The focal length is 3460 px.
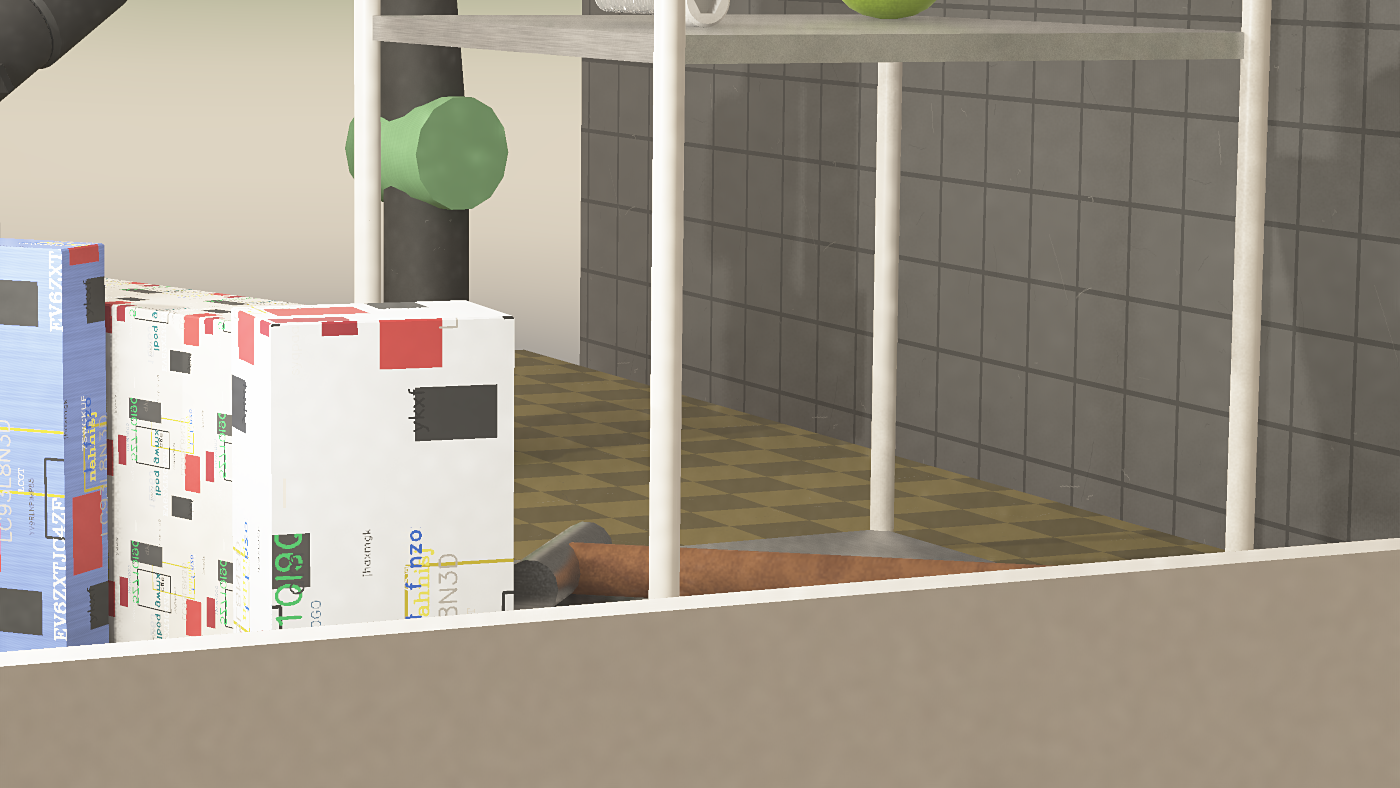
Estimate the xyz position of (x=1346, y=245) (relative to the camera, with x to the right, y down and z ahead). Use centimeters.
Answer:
(34.8, -8.0, 185.8)

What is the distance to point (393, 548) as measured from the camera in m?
1.398

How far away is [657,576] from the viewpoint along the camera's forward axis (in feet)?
4.723

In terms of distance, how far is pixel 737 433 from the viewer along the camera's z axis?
2.298 meters

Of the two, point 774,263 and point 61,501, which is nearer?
point 61,501

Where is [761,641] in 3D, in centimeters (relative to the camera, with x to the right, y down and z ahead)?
(2.0, 8.1, 113.7)

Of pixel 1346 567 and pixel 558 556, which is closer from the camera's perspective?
pixel 1346 567

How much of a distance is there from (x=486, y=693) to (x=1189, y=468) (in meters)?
0.975

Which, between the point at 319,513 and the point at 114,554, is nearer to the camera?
the point at 319,513

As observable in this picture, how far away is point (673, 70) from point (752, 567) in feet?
1.031

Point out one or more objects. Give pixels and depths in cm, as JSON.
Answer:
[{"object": "box", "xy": [371, 462], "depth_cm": 139.0}]

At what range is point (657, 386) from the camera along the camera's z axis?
1429 mm

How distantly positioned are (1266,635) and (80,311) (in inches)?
22.30

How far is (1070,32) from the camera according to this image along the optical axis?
4.994 ft

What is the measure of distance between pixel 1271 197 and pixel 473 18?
50.9 centimetres

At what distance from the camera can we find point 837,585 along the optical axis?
116.7 cm

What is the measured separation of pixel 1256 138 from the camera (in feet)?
5.117

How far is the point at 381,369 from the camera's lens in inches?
54.57
